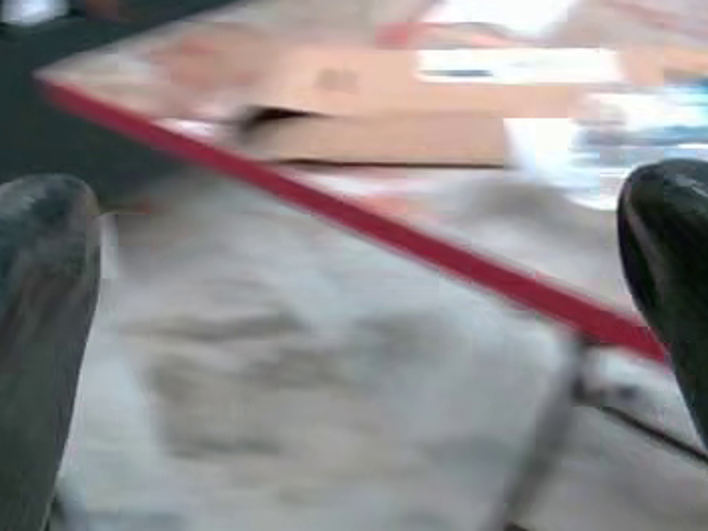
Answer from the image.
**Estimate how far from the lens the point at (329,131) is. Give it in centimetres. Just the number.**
43.1

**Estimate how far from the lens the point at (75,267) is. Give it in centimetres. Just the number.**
8.5

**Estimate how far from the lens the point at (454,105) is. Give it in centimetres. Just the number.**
44.8

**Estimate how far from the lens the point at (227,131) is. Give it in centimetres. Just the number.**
46.9

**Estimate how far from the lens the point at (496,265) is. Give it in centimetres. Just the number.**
34.7

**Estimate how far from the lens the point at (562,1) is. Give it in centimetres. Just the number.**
63.7

